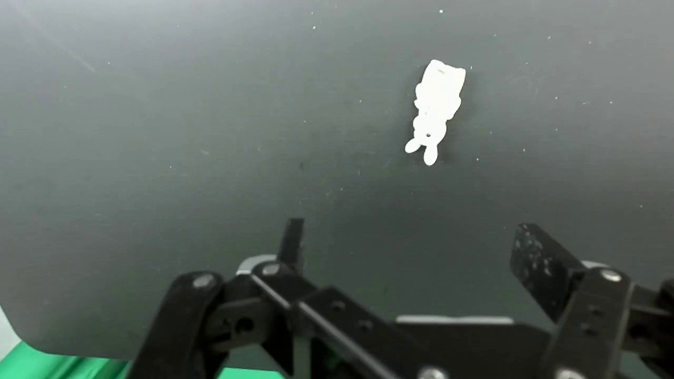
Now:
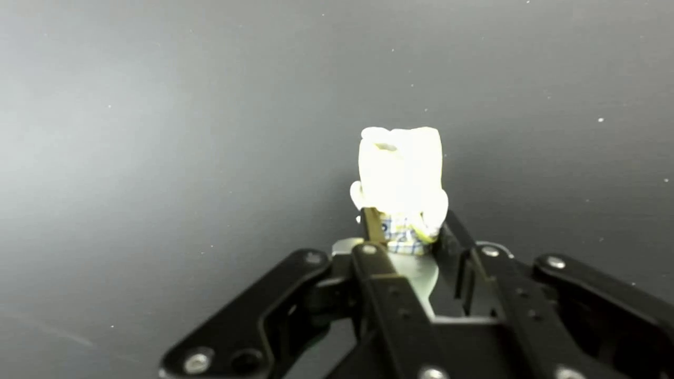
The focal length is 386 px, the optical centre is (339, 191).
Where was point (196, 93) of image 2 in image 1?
out of view
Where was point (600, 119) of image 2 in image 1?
[438, 9]
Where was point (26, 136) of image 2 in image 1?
out of view
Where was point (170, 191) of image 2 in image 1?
out of view
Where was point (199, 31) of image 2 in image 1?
out of view
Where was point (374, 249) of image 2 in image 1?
on the gripper
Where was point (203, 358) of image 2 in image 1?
on the gripper
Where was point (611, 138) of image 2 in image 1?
[442, 26]
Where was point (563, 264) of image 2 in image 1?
on the gripper
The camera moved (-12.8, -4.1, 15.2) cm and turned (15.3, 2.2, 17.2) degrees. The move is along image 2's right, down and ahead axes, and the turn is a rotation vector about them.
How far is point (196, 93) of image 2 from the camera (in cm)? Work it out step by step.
Match in image 1: out of view, so can't triangulate
Depth by eye ≈ 25.1 cm
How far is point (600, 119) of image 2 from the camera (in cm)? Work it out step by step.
Match in image 1: (438, 9)
Lens distortion: small
Without the rotation = (438, 9) rotated by (-15.3, -2.2, -17.2) degrees = (376, 106)
Shift in x = 376 - 600 = -224 px
Pixels from centre = 376 - 339 = 37 px
Depth = (focal length · move right - pixels from centre · move ahead) / shift = (386 · (-12.8) - 37 · 15.2) / (-224) = (-4940.8 - 562.4) / (-224) = -5503.2 / (-224) = 24.6 cm
